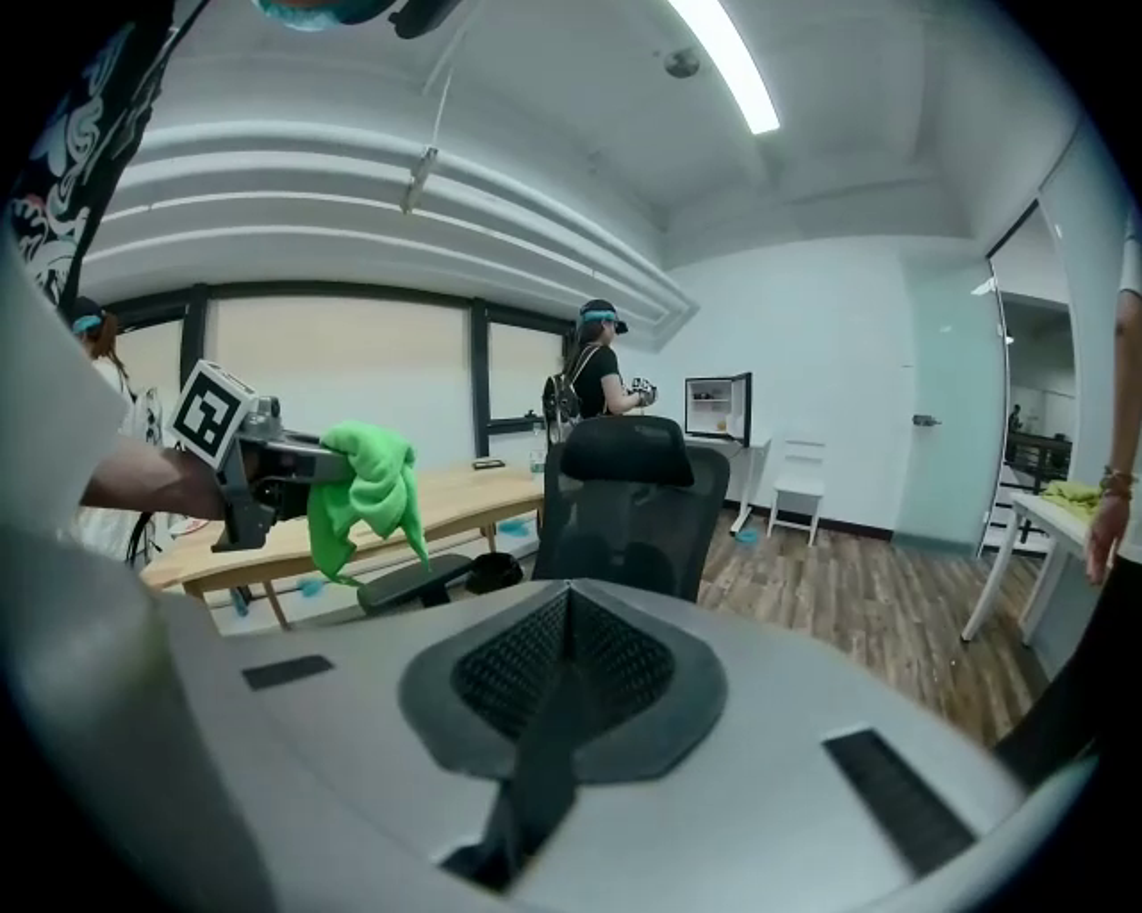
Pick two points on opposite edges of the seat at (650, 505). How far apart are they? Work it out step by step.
Physical span: about 48.0 cm
Edges: (544, 491), (717, 515)
Span in pixels = sqrt((717 - 544)^2 + (515 - 491)^2) = 175 px
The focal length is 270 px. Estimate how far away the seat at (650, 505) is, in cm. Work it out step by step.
Depth = focal length * physical span / span in pixels = 270 * 48.0 / 175 = 74.1 cm
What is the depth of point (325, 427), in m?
1.193
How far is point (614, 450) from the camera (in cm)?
71.4
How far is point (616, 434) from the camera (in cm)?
71.4
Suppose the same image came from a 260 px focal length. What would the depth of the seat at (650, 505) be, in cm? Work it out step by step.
Depth = focal length * physical span / span in pixels = 260 * 48.0 / 175 = 71.3 cm
